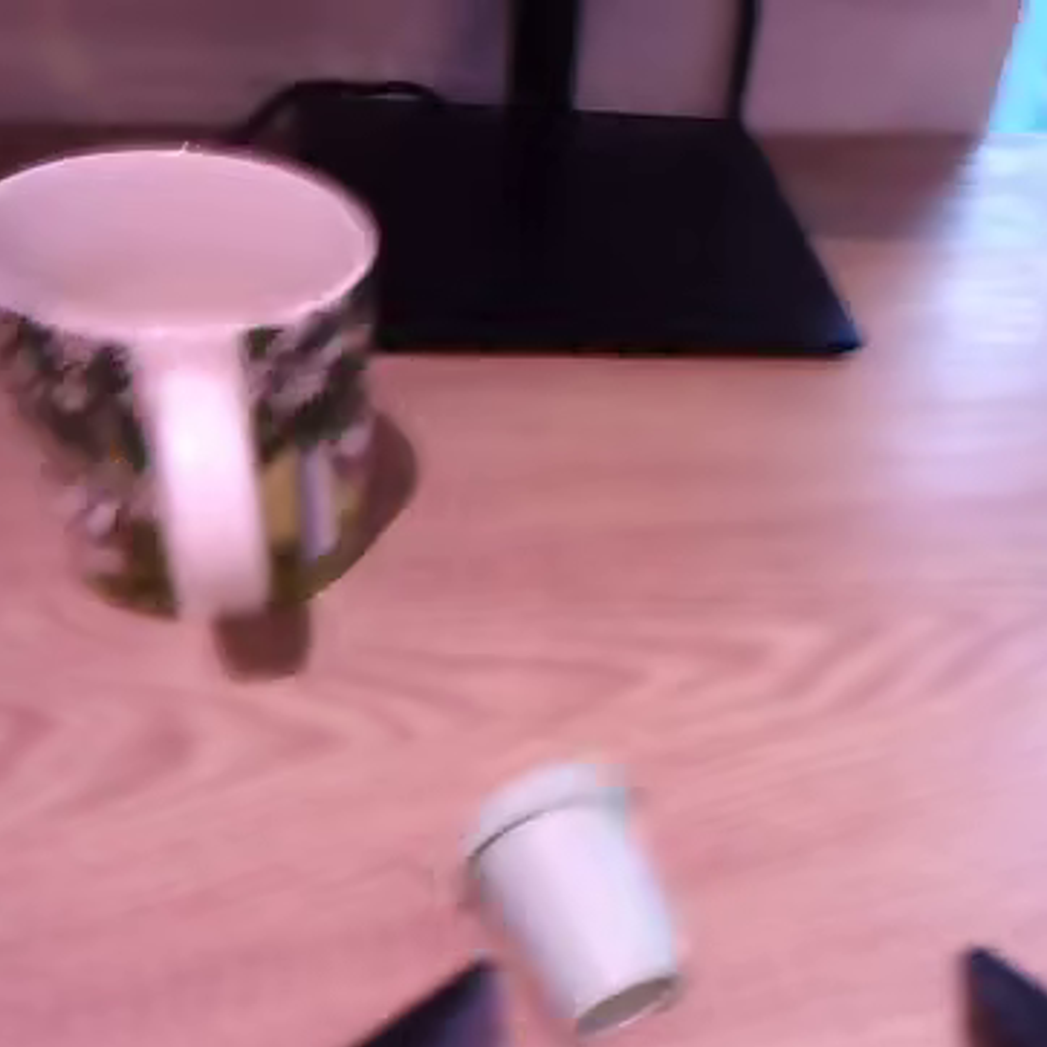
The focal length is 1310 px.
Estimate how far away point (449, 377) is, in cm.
40.4
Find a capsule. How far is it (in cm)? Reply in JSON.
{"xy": [574, 900], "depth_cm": 24.0}
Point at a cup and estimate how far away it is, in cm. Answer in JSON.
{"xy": [177, 380], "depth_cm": 25.8}
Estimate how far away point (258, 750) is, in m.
0.286
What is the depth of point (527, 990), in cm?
25.2
